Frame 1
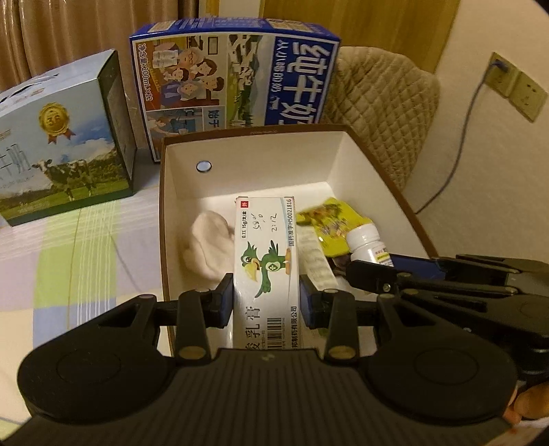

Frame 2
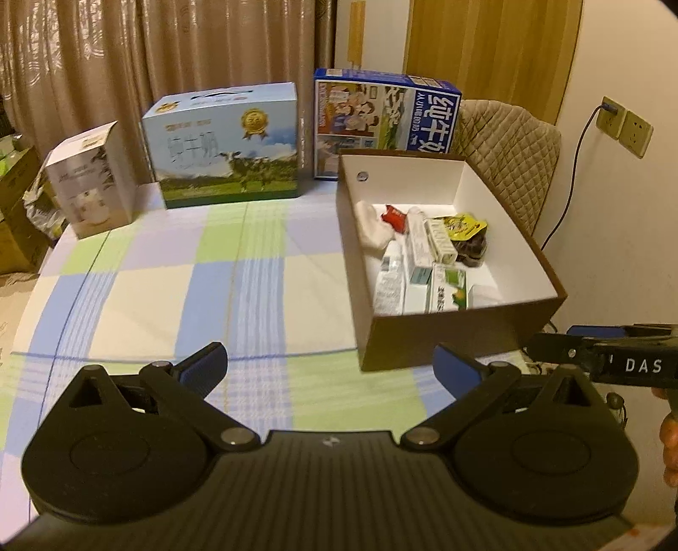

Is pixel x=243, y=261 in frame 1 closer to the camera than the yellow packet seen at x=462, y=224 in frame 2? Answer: Yep.
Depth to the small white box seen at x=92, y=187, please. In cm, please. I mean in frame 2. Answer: 44.3
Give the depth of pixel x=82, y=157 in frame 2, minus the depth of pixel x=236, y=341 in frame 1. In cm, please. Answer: 26.8
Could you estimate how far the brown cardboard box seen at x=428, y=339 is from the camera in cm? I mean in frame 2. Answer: 31.3
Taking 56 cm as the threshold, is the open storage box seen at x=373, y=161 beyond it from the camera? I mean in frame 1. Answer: Nope.
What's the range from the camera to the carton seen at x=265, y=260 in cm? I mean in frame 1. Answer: 14.7
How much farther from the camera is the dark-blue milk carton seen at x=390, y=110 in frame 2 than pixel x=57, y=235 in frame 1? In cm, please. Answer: 23.4
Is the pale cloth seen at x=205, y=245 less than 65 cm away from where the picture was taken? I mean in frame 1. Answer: Yep.
